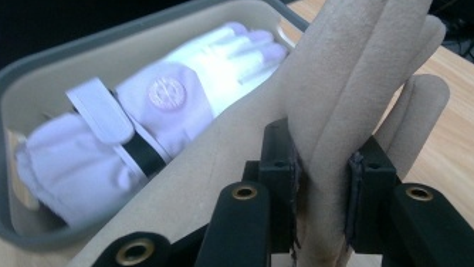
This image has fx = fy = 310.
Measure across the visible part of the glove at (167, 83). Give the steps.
True size ≈ 23.2 cm
Endpoints: (38, 198), (238, 22)
Apparent size = √((238 − 38)² + (198 − 22)²) = 266 px
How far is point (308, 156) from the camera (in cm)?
8.5
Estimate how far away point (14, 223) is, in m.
0.18
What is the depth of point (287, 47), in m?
0.33
